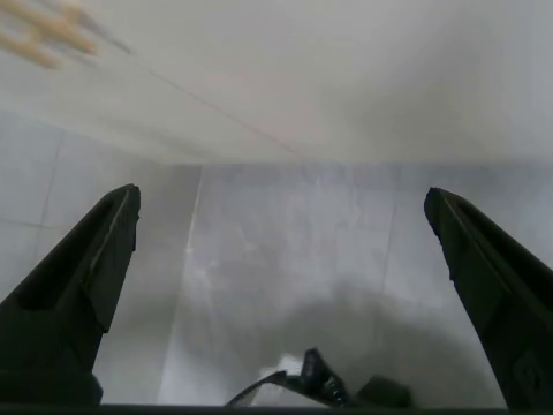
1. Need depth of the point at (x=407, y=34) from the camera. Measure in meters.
Close to 0.311 m.
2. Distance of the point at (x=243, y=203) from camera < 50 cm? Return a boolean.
False
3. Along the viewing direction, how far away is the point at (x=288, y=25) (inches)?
It's about 12.6 in away.
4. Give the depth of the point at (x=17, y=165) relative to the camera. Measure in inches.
Roughly 27.3 in from the viewpoint.
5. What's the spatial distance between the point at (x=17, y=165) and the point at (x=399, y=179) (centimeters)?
Estimated: 73.8 cm.
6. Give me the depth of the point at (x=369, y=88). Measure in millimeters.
412 mm from the camera.
